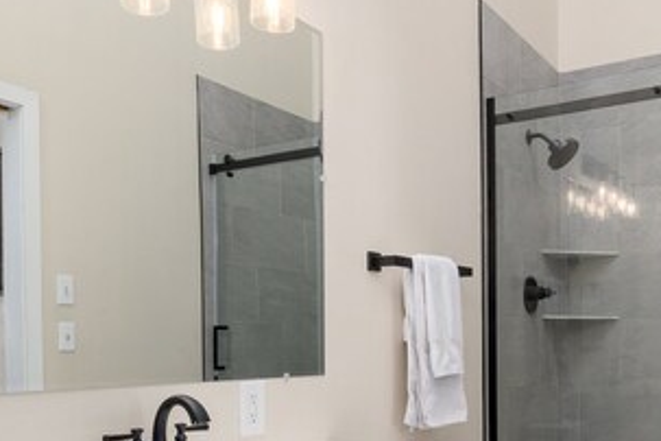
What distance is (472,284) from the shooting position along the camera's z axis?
259 centimetres

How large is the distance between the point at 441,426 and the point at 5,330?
4.50ft

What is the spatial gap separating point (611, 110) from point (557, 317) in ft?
2.73

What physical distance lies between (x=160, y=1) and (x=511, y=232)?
1641 millimetres

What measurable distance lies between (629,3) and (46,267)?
3.01 meters

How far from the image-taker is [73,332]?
132 centimetres

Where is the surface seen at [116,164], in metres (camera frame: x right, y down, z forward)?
(-0.40, -0.10, 1.47)

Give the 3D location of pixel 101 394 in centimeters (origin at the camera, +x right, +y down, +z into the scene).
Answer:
(-41, 31, 135)

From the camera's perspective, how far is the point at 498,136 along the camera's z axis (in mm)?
2770

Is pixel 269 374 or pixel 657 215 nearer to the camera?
pixel 269 374

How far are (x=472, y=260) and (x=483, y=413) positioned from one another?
1.77 ft

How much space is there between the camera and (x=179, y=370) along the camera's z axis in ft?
4.91

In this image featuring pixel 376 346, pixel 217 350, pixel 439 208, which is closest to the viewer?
pixel 217 350

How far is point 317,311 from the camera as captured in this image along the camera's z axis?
185 cm

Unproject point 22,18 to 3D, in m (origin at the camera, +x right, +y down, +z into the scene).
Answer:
(-0.50, -0.33, 1.35)

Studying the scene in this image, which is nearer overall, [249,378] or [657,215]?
[249,378]

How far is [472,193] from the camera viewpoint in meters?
2.63

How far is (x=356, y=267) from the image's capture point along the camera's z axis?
78.3 inches

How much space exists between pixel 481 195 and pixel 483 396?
720 mm

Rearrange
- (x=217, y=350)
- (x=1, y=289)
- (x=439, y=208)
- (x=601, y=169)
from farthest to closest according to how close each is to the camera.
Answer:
1. (x=601, y=169)
2. (x=439, y=208)
3. (x=217, y=350)
4. (x=1, y=289)

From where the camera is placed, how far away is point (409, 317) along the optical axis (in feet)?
6.84

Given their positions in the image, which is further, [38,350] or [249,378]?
[249,378]

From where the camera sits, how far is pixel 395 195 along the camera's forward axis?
2196 mm
